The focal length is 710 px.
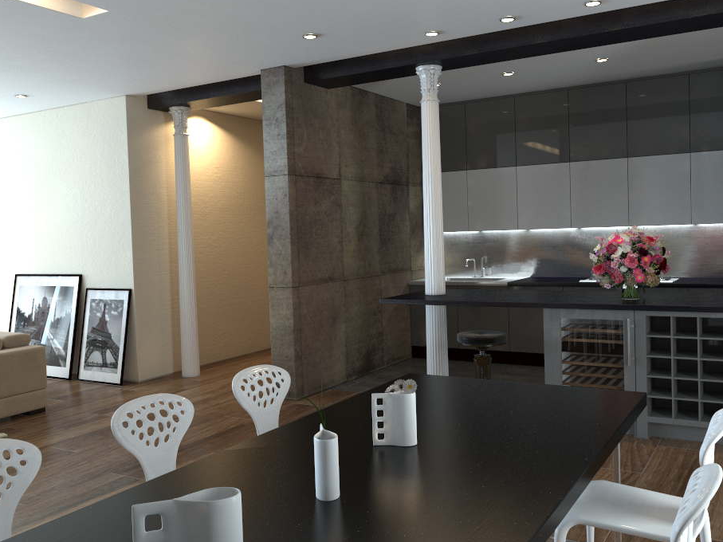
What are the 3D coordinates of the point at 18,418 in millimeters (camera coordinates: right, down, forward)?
(-2941, 1261, 6111)

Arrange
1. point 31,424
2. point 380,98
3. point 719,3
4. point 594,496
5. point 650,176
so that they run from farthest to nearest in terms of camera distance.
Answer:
point 380,98 > point 650,176 > point 31,424 > point 719,3 > point 594,496

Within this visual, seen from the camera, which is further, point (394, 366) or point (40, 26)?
point (394, 366)

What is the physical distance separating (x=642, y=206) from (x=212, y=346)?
5049 millimetres

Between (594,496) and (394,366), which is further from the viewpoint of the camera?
(394,366)

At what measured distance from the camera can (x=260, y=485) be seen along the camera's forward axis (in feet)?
7.11

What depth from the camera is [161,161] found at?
7710mm

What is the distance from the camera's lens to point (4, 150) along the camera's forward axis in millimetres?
8397

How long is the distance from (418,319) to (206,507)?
22.0ft

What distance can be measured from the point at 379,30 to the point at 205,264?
402 cm

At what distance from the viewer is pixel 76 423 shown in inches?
231

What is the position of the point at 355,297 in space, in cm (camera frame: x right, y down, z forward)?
(-7, 27, 725)

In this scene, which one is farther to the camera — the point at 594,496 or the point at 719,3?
the point at 719,3

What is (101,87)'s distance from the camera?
6892 millimetres

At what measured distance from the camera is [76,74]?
249 inches

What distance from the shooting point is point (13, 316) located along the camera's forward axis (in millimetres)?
8322

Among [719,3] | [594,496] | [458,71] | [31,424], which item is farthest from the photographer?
[458,71]

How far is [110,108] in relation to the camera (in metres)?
7.42

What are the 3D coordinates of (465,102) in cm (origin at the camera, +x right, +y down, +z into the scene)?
(122, -197, 822)

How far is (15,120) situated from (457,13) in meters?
5.80

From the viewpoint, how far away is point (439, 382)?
3.53 m

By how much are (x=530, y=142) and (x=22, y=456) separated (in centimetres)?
655

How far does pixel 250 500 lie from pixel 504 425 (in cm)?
111
